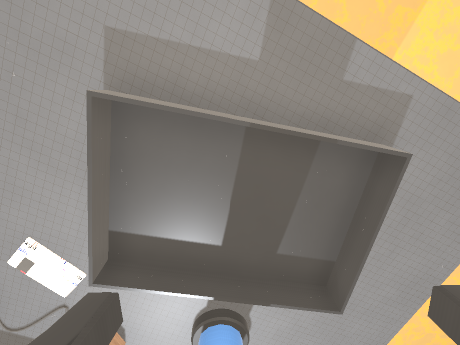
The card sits 38.5 cm from the gripper's fingertips.
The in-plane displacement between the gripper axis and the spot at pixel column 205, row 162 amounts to 5.2 cm to the left and 2.2 cm up.
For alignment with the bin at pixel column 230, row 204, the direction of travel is left.
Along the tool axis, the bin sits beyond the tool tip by 25.5 cm.
